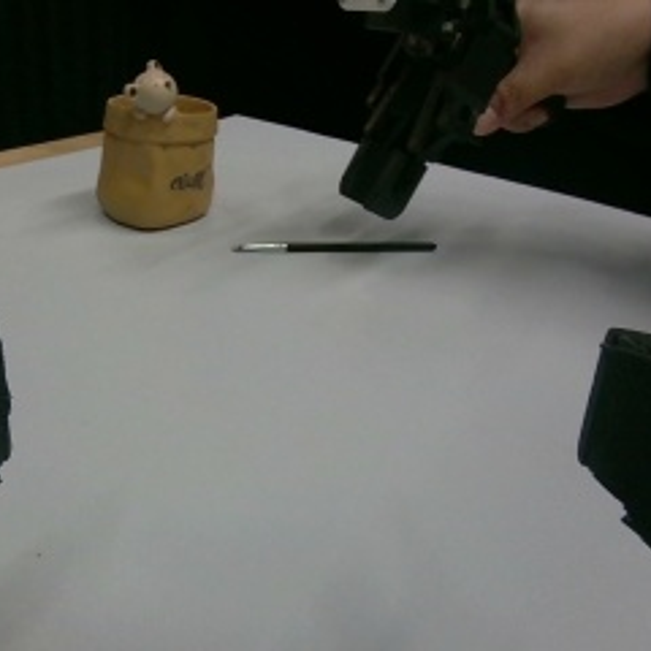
Prompt: Any idea how wide the tan pot seen at (155,166) is?
Response: Looks like 3.0 in.

Prompt: Give the depth of the tan pot seen at (155,166) relative to the camera.
Response: Close to 15.2 in.

